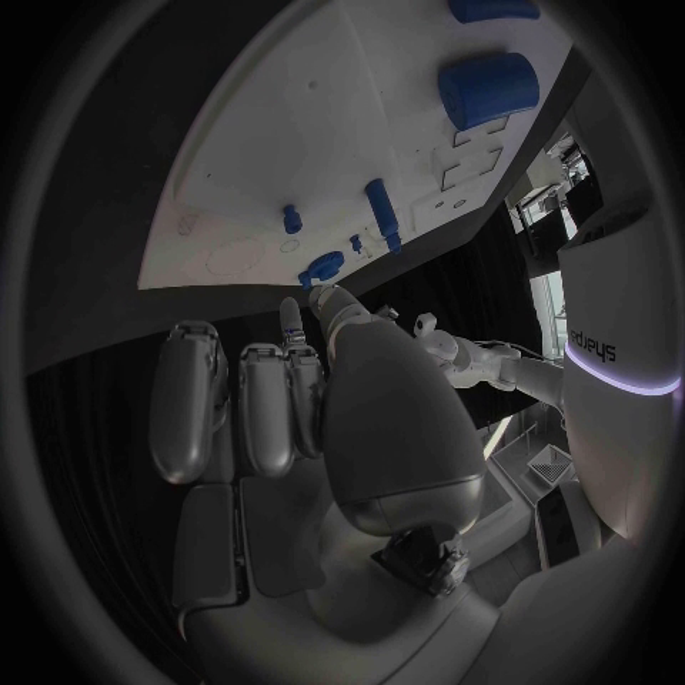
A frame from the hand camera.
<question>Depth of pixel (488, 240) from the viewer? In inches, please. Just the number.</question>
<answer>45.5</answer>
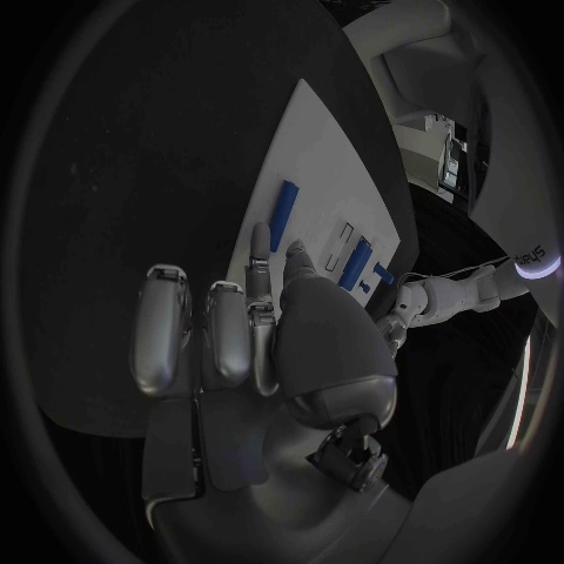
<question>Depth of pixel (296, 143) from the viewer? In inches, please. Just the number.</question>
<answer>4.7</answer>
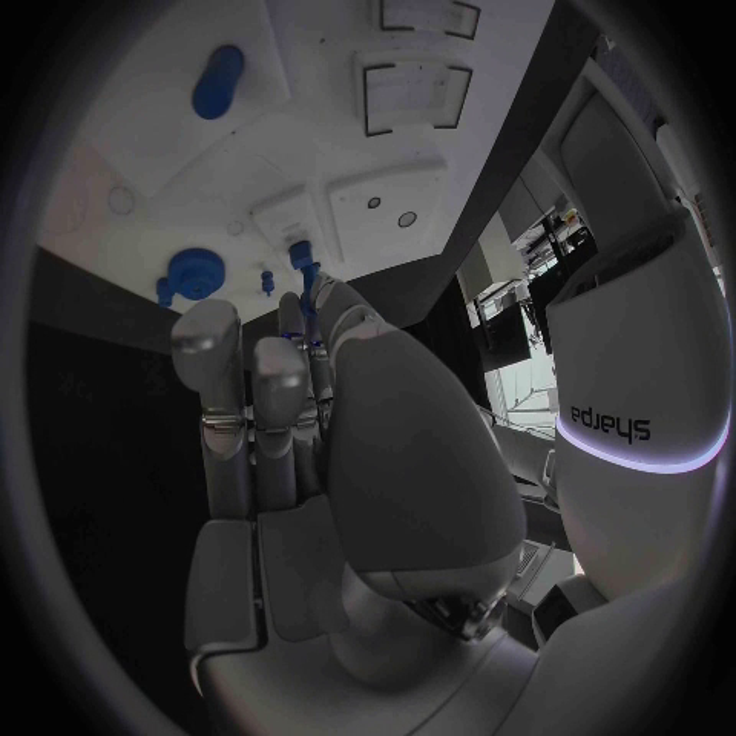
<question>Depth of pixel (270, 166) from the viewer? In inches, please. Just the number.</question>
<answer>4.4</answer>
